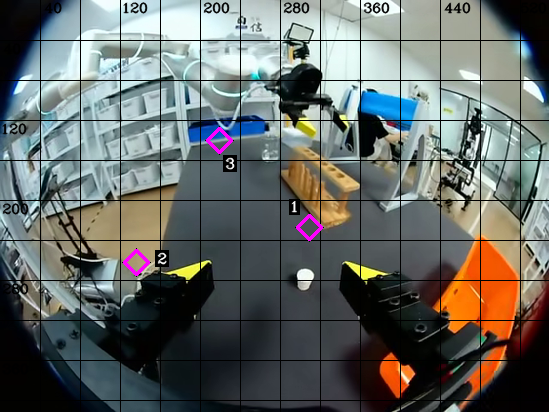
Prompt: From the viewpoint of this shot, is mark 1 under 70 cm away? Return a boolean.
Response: true

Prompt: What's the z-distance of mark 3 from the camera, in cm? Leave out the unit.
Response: 181.1

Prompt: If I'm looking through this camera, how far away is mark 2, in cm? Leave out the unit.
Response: 103.7

